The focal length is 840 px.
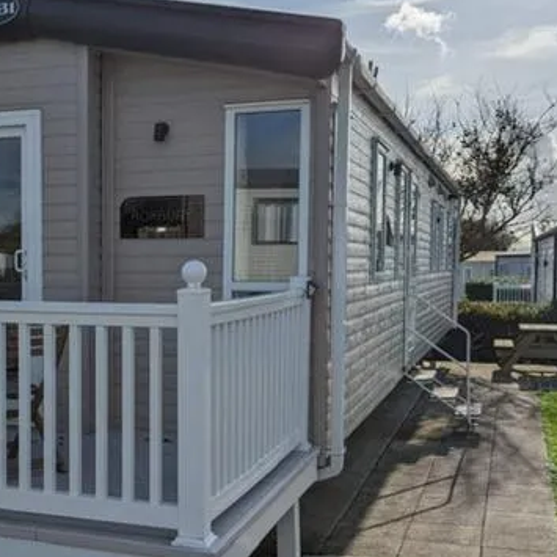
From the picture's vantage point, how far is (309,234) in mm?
5012

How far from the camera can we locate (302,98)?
4951 mm

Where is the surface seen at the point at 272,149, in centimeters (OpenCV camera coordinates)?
(-4, -77, 509)

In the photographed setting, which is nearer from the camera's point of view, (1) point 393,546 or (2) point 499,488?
(1) point 393,546

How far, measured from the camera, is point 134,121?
5.24 meters

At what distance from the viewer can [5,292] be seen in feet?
17.1

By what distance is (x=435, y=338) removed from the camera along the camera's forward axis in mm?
14774

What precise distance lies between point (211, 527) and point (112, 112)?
9.76 feet

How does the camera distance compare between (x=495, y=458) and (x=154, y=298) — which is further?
(x=495, y=458)

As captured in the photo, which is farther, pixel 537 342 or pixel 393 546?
pixel 537 342

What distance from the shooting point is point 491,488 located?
6261 millimetres

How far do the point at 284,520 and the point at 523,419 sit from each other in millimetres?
5332

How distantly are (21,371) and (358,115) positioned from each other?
3886 millimetres

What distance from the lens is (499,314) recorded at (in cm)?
1680

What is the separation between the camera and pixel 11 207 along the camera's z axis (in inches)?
205

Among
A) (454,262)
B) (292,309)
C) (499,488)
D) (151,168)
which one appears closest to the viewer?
(292,309)

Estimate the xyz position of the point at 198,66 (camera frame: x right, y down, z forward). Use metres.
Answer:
(-0.48, -1.27, 5.11)

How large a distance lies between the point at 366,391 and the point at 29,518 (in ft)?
15.0

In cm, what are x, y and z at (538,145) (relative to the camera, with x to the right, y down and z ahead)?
(786, -402, 2634)

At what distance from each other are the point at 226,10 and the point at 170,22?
0.34m

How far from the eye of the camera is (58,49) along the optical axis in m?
5.10

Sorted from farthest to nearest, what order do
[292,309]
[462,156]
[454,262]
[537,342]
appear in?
[462,156] → [454,262] → [537,342] → [292,309]

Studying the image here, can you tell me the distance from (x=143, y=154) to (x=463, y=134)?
73.3ft
